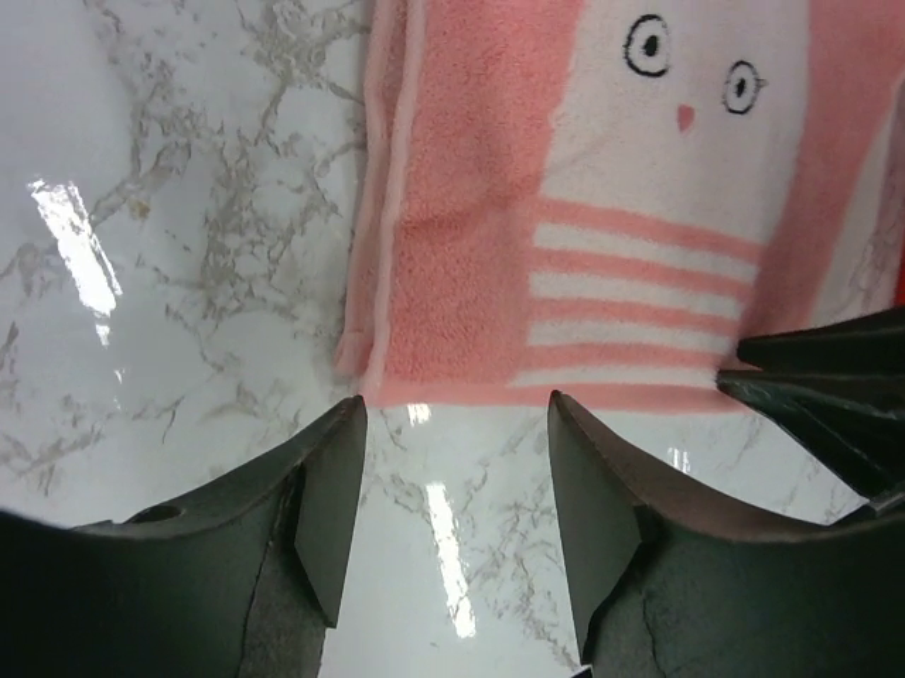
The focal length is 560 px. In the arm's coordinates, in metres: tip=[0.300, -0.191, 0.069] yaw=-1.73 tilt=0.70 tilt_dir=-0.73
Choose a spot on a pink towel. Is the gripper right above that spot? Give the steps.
Pink towel: pixel (617, 187)
Spot straight below the gripper: (403, 363)
Gap right in the image ≈ 0.088 m
Gap up in the image ≈ 0.055 m
Image right, in the arm's axes = (cos(yaw), sin(yaw)) = (cos(-1.73), sin(-1.73)) = (-0.159, -0.987)
Image up, in the arm's axes = (-sin(yaw), cos(yaw)) = (0.987, -0.159)
Move = gap right × image right + gap up × image up = 0.088 × (-0.159, -0.987) + 0.055 × (0.987, -0.159) = (0.040, -0.096) m
Target = tip + move = (0.300, -0.191) + (0.040, -0.096) = (0.340, -0.287) m
Distance to move = √(0.040² + (-0.096)²) = 0.104 m
Lined up (within 0.02 m)? 0.104 ≥ 0.02, so no
